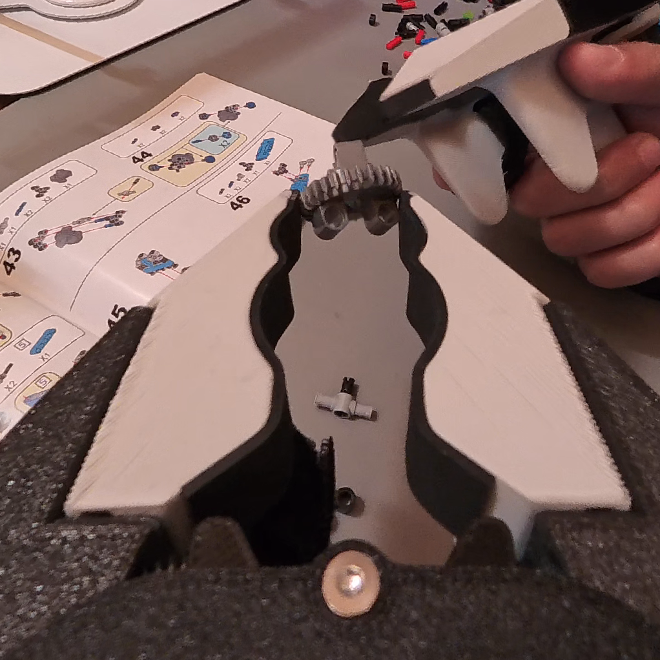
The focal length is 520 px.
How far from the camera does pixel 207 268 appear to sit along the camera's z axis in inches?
4.06

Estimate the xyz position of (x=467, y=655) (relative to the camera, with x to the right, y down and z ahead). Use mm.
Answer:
(13, 28, 52)

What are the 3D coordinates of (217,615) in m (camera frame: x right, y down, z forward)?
(-0.010, 0.026, 0.055)

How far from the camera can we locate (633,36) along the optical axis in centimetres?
19.4

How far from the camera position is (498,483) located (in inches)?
2.68

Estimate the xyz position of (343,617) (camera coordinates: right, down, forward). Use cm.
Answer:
(0.2, 2.7, 5.6)

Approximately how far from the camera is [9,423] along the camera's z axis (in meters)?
0.206

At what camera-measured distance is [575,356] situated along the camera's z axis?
0.271ft

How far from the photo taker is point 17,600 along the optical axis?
0.200 feet

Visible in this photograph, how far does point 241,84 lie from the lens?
0.330 m

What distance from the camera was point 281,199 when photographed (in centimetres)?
12.3

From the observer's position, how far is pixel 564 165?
14.5cm
